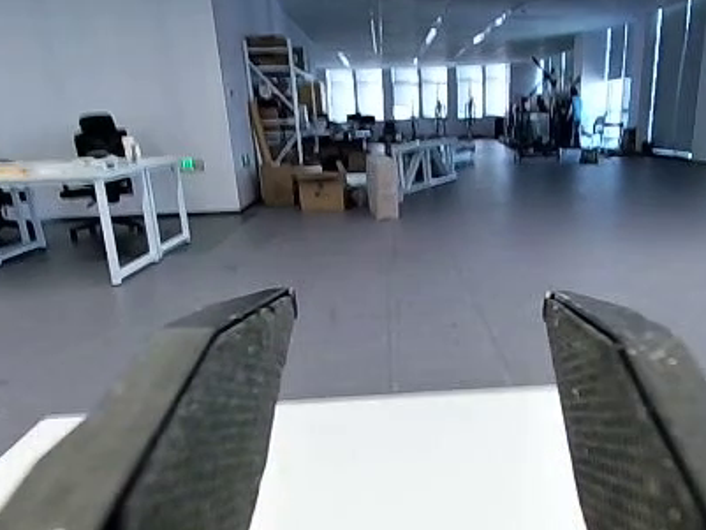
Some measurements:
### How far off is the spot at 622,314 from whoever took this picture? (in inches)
Approx. 3.0 inches

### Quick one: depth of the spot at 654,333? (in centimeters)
Approx. 6.9 centimeters

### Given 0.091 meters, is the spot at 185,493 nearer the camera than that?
Yes

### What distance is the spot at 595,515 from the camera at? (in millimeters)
Approx. 73 millimeters

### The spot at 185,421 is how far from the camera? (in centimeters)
Approx. 6.5 centimeters

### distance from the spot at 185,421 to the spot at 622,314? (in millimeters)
Approx. 62 millimeters

